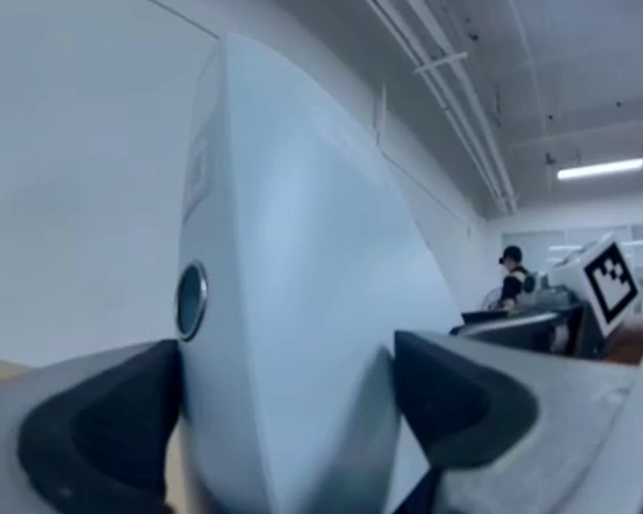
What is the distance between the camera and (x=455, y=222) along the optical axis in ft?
9.915

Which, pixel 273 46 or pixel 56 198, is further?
pixel 273 46

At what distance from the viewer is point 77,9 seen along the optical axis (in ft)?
1.332

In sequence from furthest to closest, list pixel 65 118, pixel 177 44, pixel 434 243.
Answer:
pixel 434 243 > pixel 177 44 > pixel 65 118

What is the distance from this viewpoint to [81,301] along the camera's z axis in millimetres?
598

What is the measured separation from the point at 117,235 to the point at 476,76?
3504mm

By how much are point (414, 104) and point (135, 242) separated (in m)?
2.618

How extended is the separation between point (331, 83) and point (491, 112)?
2.503m

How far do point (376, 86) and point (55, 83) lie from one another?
1.986 metres

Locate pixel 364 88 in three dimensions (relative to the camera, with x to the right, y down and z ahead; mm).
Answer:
(341, -1179, 1644)

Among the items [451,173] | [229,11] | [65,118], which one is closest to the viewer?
[65,118]

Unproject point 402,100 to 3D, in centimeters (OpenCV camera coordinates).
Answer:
(77.0, -135.9, 208.4)

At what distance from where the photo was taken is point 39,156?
455 mm

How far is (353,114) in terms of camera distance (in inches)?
60.86

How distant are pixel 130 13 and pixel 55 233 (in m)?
0.843

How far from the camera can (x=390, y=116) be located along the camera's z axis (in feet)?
6.253

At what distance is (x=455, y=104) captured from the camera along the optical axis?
1.810 metres

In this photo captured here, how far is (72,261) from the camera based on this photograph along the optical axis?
1.873 ft

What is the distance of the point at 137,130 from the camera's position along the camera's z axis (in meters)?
0.663

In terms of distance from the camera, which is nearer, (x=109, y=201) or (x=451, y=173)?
(x=109, y=201)

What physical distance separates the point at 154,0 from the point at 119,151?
0.670 metres

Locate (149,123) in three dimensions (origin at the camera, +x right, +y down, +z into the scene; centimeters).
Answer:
(-57.3, -43.9, 68.9)

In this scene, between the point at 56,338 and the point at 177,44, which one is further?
the point at 177,44
